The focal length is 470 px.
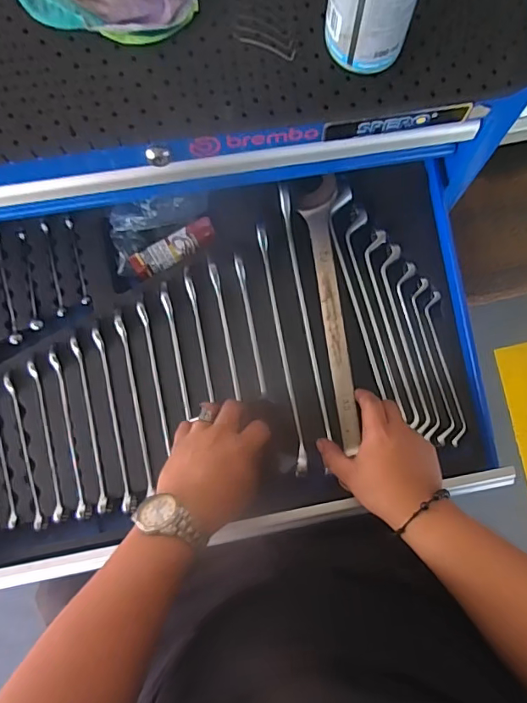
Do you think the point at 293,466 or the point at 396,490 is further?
the point at 293,466

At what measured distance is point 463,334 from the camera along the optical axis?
0.53 m

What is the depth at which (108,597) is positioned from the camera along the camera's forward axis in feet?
1.14

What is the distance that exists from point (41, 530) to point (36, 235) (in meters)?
0.32

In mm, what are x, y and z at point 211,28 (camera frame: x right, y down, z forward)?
(-37, -248, 435)

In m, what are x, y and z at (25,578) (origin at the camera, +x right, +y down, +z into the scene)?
(-0.241, 0.238, 0.472)

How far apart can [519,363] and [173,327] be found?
3.781 feet

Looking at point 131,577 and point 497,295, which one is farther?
point 497,295

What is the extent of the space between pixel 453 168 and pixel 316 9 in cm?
21.6

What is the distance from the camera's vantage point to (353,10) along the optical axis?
38.2 centimetres

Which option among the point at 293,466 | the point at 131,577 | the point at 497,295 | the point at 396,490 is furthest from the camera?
the point at 497,295

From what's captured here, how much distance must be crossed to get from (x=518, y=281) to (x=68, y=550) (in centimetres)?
138.3

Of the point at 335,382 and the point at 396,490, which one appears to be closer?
the point at 396,490

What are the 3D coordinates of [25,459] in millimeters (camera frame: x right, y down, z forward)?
(-256, 125, 526)

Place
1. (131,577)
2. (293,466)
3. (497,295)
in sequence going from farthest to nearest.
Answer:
(497,295)
(293,466)
(131,577)

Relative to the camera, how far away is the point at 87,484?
0.52 meters

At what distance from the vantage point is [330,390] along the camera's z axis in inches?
20.59

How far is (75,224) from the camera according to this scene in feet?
1.89

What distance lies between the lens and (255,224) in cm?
55.3

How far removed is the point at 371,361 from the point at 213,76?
0.980 ft

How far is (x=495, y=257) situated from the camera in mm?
1433

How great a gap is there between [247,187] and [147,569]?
40.5 cm

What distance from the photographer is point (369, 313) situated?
1.798 feet
